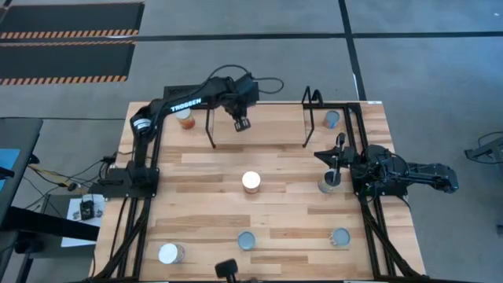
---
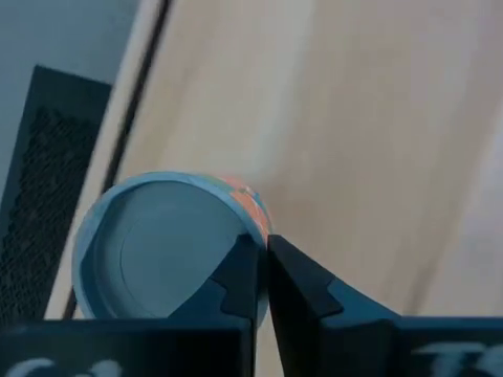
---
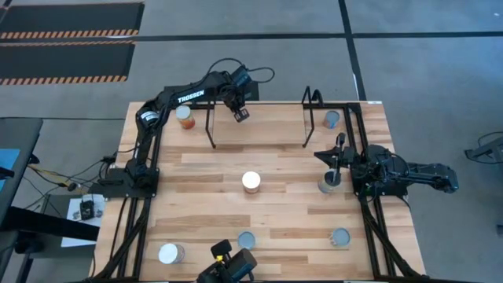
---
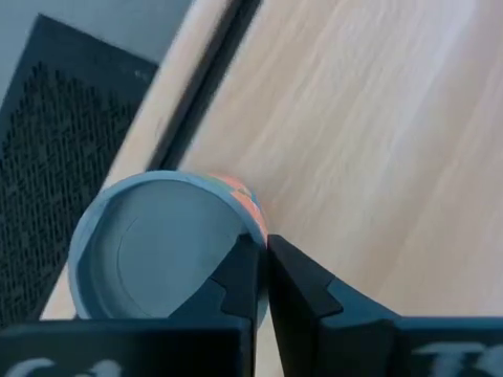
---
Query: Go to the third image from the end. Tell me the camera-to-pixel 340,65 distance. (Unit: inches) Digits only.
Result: 7.4
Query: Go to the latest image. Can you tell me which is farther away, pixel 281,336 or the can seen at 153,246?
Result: can seen at 153,246
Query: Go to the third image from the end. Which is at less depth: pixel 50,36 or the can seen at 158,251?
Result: can seen at 158,251
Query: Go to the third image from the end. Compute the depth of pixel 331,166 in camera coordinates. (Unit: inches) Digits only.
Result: 7.5
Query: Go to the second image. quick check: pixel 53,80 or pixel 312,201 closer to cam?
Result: pixel 312,201
